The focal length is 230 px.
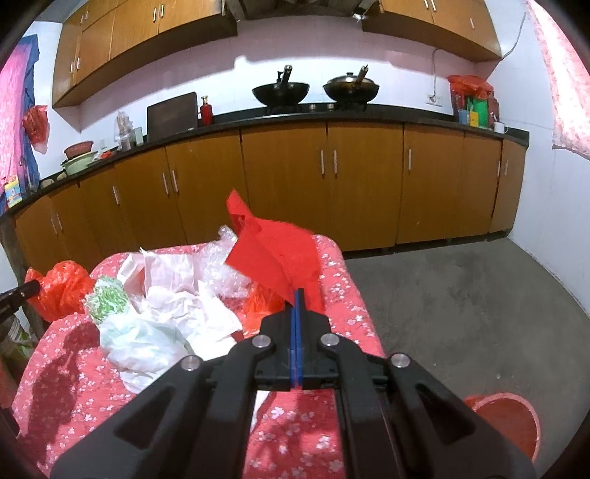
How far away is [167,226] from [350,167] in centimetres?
97.6

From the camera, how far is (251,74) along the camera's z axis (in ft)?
3.93

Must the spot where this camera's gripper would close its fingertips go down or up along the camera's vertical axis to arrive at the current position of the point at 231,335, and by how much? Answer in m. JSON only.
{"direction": "down", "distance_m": 0.067}

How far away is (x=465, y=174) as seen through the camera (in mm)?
976

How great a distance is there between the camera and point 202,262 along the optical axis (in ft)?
0.92

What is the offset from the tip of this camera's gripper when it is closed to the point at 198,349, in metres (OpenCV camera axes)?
(-0.098, 0.075, 0.069)

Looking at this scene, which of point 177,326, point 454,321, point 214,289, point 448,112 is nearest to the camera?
point 177,326

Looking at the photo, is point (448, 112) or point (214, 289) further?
point (448, 112)

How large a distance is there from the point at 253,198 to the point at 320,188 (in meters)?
0.31

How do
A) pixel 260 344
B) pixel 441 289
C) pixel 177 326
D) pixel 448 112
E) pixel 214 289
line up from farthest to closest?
pixel 448 112, pixel 441 289, pixel 214 289, pixel 177 326, pixel 260 344

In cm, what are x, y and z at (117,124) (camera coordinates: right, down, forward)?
(-122.8, -81.2, 106.2)

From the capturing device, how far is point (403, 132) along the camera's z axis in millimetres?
894

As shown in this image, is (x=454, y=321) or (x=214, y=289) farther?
(x=454, y=321)

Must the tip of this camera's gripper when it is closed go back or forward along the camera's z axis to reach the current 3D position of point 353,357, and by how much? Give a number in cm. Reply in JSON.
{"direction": "back", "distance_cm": 6.0}

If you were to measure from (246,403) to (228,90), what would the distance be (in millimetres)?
1651

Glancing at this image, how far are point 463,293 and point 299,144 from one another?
1.06 meters

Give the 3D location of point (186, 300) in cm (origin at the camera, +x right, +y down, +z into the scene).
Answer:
(-11.6, 6.5, 22.0)

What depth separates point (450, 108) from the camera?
126.0 cm

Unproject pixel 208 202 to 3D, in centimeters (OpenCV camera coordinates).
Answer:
(-41.3, -18.6, 103.2)

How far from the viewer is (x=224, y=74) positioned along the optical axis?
1186 millimetres

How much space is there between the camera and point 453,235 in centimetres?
117.0

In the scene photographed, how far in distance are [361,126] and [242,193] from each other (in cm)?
62.8

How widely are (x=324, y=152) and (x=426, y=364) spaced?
0.95 m

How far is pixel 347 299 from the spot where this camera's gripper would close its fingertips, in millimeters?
173

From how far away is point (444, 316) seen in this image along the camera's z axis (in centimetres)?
77.5

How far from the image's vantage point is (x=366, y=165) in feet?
3.19

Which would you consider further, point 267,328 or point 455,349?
point 455,349
